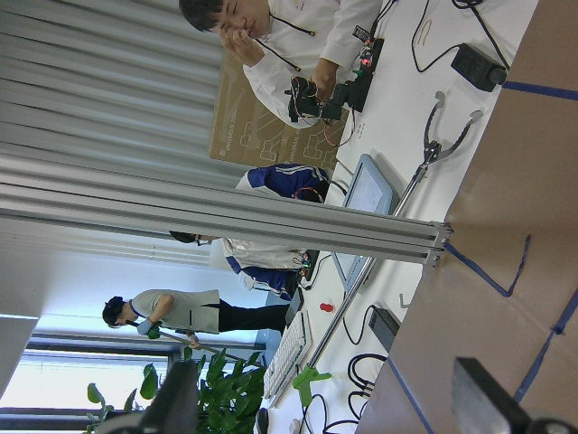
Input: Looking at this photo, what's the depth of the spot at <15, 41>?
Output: Roughly 2.870 m
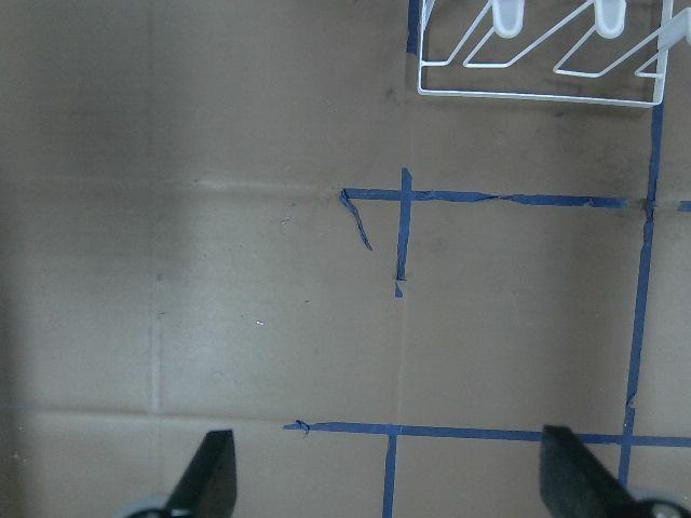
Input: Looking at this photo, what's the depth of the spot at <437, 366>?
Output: Roughly 0.508 m
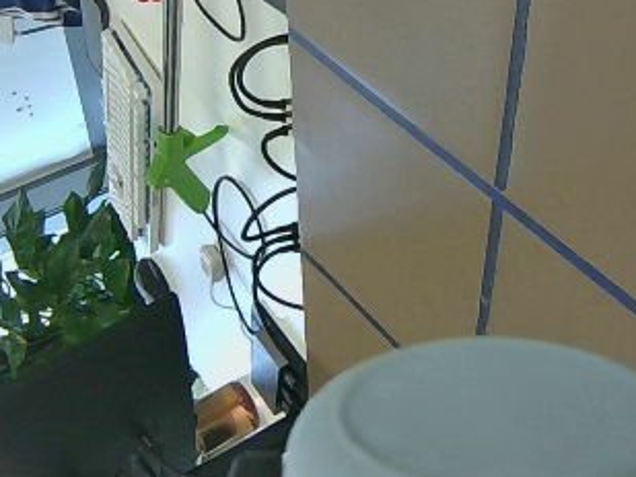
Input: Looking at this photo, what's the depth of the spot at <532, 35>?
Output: Roughly 0.500 m
